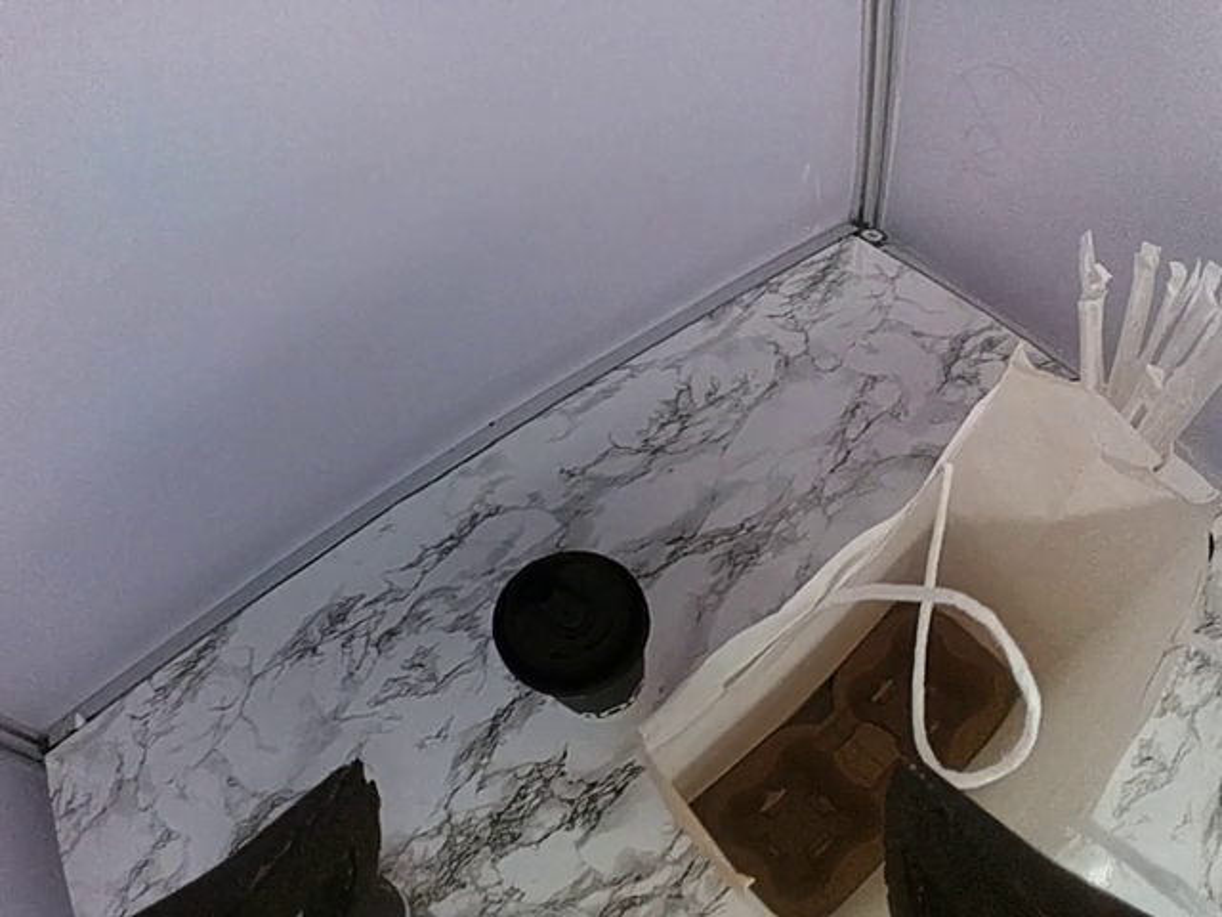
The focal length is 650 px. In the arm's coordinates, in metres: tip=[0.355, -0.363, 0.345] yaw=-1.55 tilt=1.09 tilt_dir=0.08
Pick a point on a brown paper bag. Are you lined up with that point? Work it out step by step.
Brown paper bag: pixel (1058, 530)
Going straight down, the gripper lands at: (694, 871)
Gap right in the picture: about 0.187 m
Gap up in the picture: about 0.117 m
Picture right, in the arm's axes = (cos(yaw), sin(yaw)) = (cos(-1.55), sin(-1.55)) = (0.021, -1.000)
Picture up, in the arm's axes = (-sin(yaw), cos(yaw)) = (1.000, 0.021)
Move = gap right * picture right + gap up * picture up = 0.187 * (0.021, -1.000) + 0.117 * (1.000, 0.021) = (0.121, -0.185) m
Target = tip + move = (0.355, -0.363) + (0.121, -0.185) = (0.476, -0.548) m
Length of the move = sqrt(0.121^2 + (-0.185)^2) = 0.221 m
Lined up (within 0.02 m)? 0.221 >= 0.02, so no
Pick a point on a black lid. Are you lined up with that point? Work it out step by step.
Black lid: pixel (569, 619)
Going straight down, the gripper lands at: (694, 871)
Gap right in the picture: about -0.058 m
Gap up in the picture: about 0.134 m
Picture right, in the arm's axes = (cos(yaw), sin(yaw)) = (cos(-1.55), sin(-1.55)) = (0.021, -1.000)
Picture up, in the arm's axes = (-sin(yaw), cos(yaw)) = (1.000, 0.021)
Move = gap right * picture right + gap up * picture up = -0.058 * (0.021, -1.000) + 0.134 * (1.000, 0.021) = (0.133, 0.061) m
Target = tip + move = (0.355, -0.363) + (0.133, 0.061) = (0.488, -0.302) m
Length of the move = sqrt(0.133^2 + 0.061^2) = 0.146 m
Lined up (within 0.02 m)? 0.146 >= 0.02, so no
